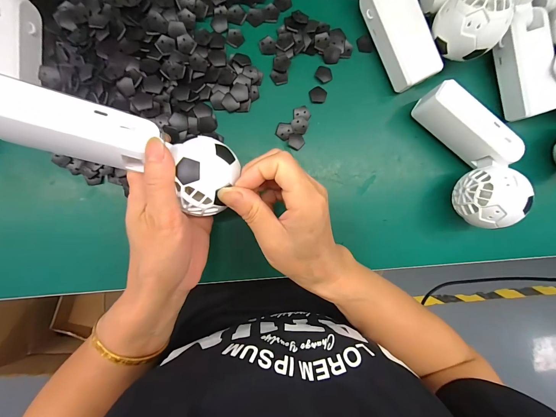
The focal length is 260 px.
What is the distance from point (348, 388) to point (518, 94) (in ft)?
1.116

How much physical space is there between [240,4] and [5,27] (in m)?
0.212

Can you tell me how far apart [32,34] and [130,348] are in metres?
0.294

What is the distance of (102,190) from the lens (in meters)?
0.273

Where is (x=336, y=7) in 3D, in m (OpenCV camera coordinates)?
(0.064, -0.220, 0.283)

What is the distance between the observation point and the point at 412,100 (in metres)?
0.292

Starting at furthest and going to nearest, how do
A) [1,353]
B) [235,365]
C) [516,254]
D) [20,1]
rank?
1. [1,353]
2. [516,254]
3. [20,1]
4. [235,365]

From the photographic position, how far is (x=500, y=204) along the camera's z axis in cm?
24.2

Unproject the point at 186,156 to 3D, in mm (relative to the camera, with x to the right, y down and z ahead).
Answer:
(-65, -37, 186)

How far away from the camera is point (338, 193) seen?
0.292m

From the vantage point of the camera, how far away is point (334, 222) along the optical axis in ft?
0.960

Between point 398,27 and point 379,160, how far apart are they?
0.131 m

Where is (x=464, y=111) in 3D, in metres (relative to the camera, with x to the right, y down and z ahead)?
(0.183, -0.095, 0.253)

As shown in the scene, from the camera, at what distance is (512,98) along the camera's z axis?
28.6 cm

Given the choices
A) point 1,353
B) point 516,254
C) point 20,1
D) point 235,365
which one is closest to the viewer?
point 235,365

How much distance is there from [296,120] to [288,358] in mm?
226

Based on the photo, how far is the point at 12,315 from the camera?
2.257 ft

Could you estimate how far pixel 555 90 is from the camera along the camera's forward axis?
10.75 inches

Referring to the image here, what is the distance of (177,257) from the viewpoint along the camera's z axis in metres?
0.185

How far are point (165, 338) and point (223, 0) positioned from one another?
33.7cm

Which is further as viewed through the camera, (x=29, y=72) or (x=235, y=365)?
(x=29, y=72)

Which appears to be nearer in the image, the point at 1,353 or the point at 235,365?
the point at 235,365

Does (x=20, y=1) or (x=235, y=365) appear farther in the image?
(x=20, y=1)
